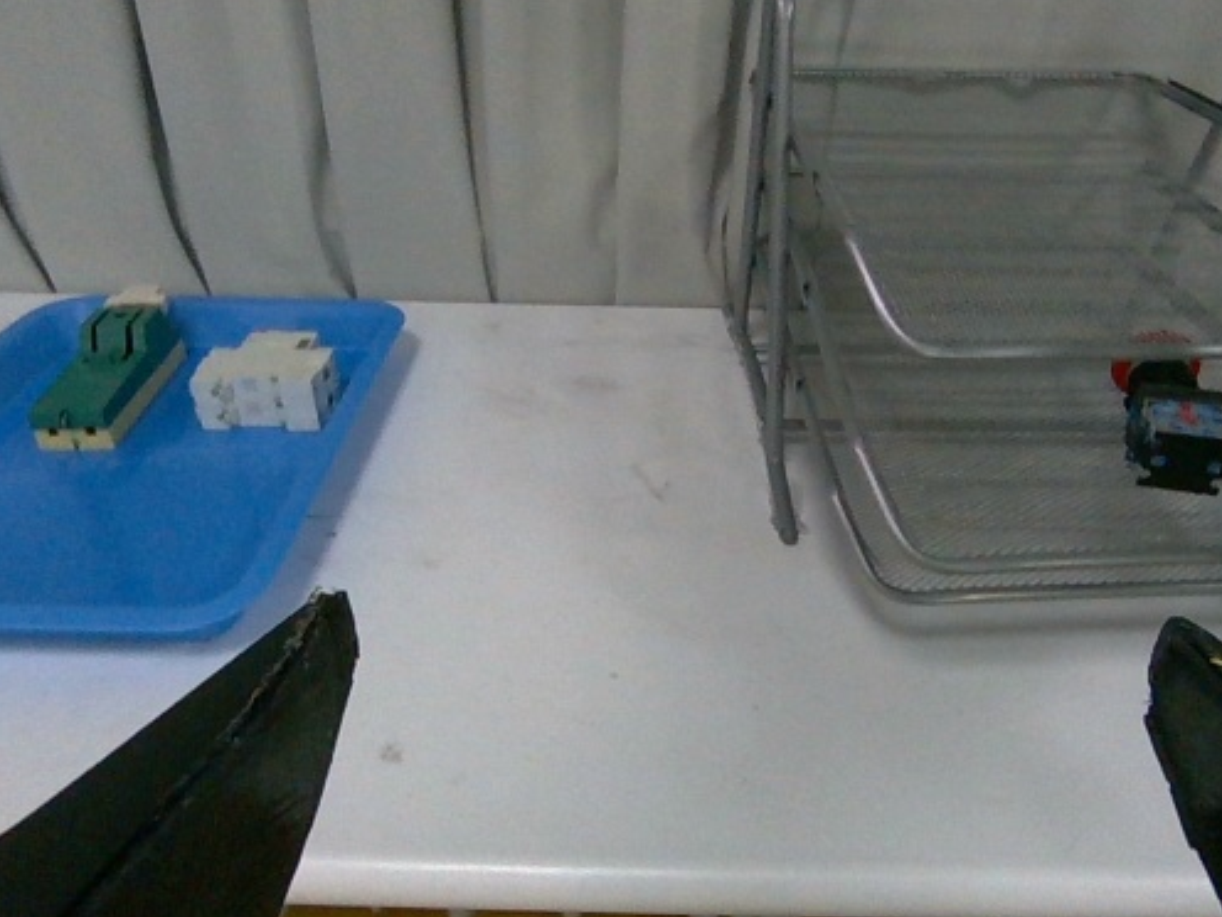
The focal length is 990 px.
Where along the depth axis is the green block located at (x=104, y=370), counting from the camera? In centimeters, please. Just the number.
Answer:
58.2
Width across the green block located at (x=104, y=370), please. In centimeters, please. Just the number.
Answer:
5.6
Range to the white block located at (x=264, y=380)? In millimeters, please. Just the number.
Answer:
565
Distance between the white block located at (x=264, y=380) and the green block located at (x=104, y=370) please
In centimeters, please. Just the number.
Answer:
10.4
